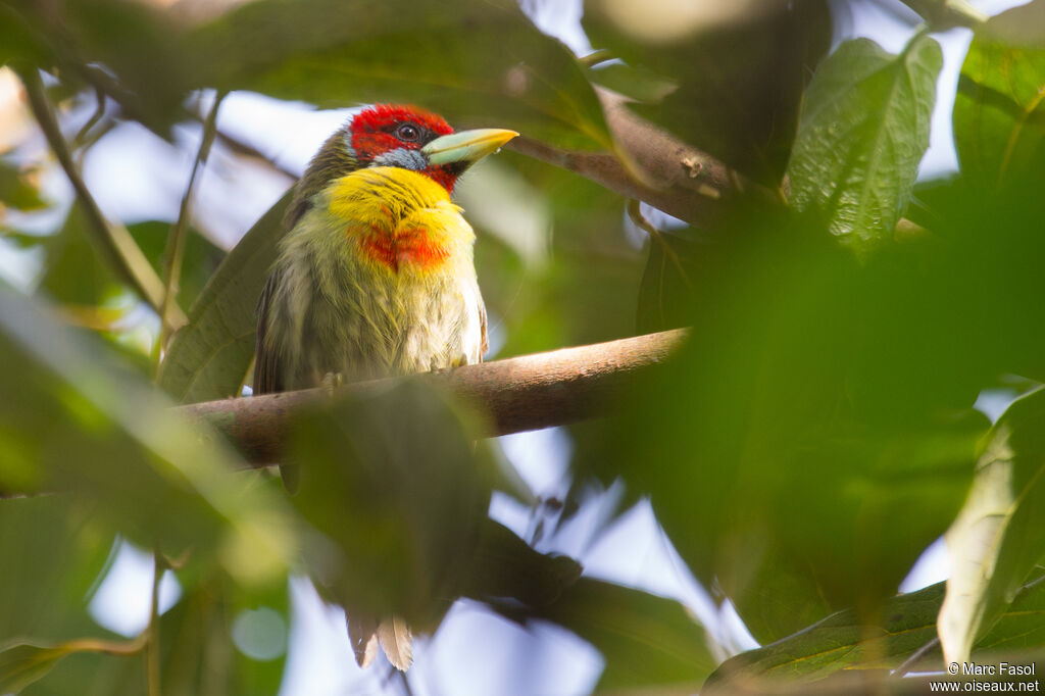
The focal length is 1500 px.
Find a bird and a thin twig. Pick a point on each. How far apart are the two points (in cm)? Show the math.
Bird: at (375, 276), depth ≈ 47.0 cm
Thin twig: at (183, 224), depth ≈ 38.1 cm
Offset in the image plane ≈ 4.1 cm
Depth offset = 47.0 − 38.1 = 8.9 cm
Straight-line distance = √(offset in the image plane² + depth offset²) = √(4.1² + 8.9²) = 9.8 cm
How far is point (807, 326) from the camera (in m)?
0.202
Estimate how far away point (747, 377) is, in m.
0.206
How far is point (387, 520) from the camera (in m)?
0.236
